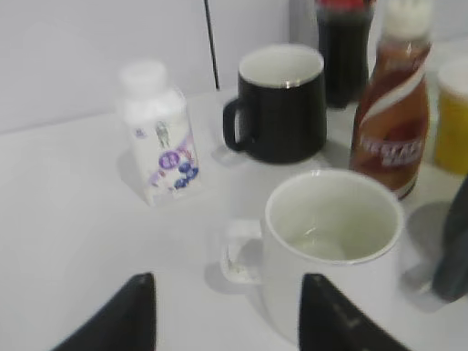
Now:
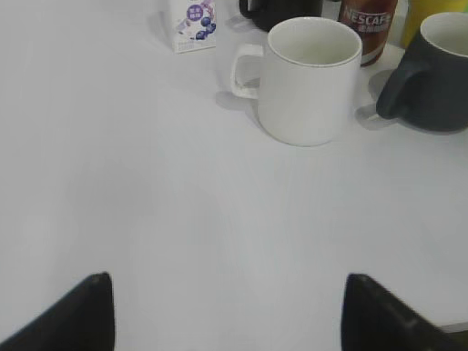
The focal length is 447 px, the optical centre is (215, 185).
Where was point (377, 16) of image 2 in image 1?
[406, 146]
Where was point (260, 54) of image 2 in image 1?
[258, 235]
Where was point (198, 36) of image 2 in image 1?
[177, 185]
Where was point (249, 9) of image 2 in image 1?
[238, 141]
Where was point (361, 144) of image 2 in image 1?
[420, 340]
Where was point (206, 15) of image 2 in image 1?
[184, 160]
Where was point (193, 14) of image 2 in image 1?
[167, 162]
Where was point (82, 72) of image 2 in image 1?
[33, 251]
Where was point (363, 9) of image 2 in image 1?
[386, 137]
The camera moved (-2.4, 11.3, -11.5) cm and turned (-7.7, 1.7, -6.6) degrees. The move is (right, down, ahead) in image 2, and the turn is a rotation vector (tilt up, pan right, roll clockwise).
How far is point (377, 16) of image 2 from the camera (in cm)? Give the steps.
Same point in image 1: (406, 146)
Lens distortion: small
Without the rotation = (406, 146) rotated by (7.7, -1.7, 6.6) degrees = (400, 107)
Parallax in y = 107 - 16 = 91 px
Pixels from centre = 107 - 185 = -78 px
Depth = (focal length * move down - pixels from centre * move ahead) / parallax = (447 * 11.3 - (-78) * (-11.5)) / 91 = (5051.1 - 897) / 91 = 4154.1 / 91 = 45.6 cm
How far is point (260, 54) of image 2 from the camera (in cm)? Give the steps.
Same point in image 1: (258, 235)
Lens distortion: small
Without the rotation = (258, 235) rotated by (7.7, -1.7, 6.6) degrees = (242, 179)
Parallax in y = 179 - 54 = 125 px
Pixels from centre = 179 - 185 = -6 px
Depth = (focal length * move down - pixels from centre * move ahead) / parallax = (447 * 11.3 - (-6) * (-11.5)) / 125 = (5051.1 - 69) / 125 = 4982.1 / 125 = 39.9 cm
